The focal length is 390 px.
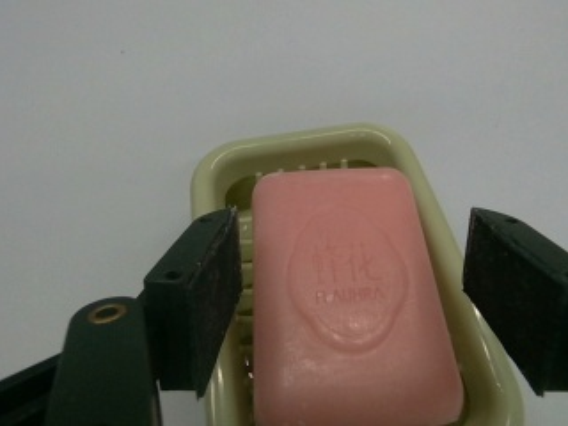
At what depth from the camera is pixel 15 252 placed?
16.2 cm

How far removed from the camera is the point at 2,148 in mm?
191

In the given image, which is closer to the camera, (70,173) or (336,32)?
(70,173)

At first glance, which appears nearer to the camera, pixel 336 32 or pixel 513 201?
pixel 513 201

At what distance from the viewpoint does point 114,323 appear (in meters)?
0.065

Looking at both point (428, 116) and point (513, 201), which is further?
point (428, 116)

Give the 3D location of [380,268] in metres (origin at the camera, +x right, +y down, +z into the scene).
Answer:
(0.024, 0.014, 0.093)

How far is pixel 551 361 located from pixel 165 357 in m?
0.068

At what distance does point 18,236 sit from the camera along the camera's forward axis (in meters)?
0.166

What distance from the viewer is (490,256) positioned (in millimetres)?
81

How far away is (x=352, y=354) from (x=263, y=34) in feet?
0.673

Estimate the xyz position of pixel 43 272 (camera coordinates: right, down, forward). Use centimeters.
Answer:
(-9.3, 2.3, 15.7)

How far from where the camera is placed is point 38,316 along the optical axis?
148 mm

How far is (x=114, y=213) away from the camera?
0.555ft

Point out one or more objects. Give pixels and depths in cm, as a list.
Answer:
- cream soap dish (219, 164): 13.9 cm
- pink soap bar (354, 297): 7.8 cm

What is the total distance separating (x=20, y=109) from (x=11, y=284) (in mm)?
98

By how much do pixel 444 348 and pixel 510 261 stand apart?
0.022 metres

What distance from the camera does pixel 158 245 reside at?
0.160 m
